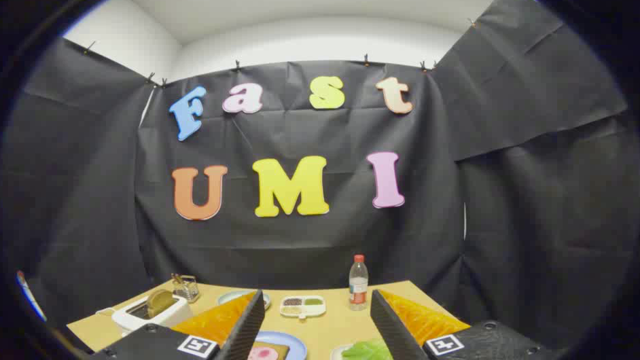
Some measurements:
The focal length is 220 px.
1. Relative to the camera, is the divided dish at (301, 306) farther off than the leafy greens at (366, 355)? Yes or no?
yes
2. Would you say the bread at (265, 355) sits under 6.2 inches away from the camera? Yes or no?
no
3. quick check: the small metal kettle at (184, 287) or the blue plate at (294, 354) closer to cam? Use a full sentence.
From the camera's viewpoint, the closer of the small metal kettle at (184, 287) and the blue plate at (294, 354) is the blue plate.
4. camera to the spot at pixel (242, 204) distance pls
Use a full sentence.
Measured from the camera, the spot at pixel (242, 204) is 39.9 inches away.
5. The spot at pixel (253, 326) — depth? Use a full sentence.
The spot at pixel (253, 326) is at a depth of 3.8 inches.
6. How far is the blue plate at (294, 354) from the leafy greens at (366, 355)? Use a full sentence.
Going straight from the blue plate at (294, 354) to the leafy greens at (366, 355) covers 6.7 inches.
